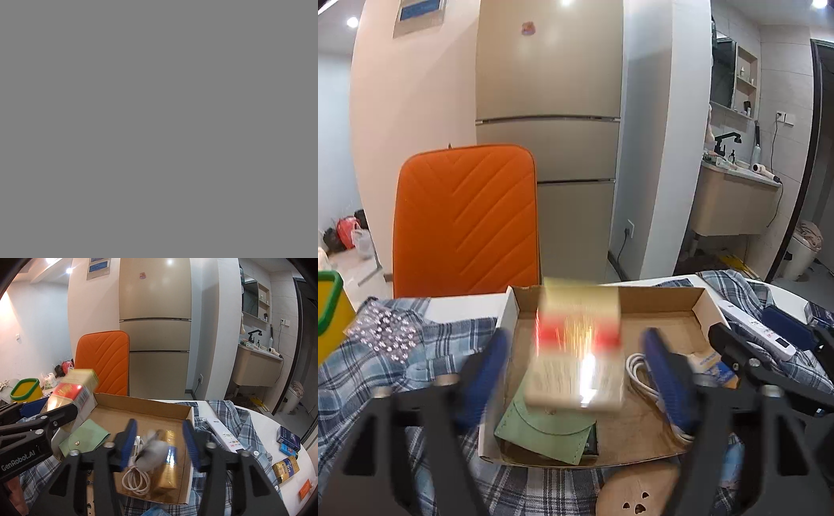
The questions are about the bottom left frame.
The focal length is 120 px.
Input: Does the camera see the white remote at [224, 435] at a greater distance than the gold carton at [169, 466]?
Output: yes
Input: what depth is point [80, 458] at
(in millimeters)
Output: The camera is 59 mm from point [80, 458].
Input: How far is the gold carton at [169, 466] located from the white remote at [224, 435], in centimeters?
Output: Around 13.8 cm.
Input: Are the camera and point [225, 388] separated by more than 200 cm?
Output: no
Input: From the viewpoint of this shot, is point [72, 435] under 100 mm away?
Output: no
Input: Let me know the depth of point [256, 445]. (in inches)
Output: 6.9 in.
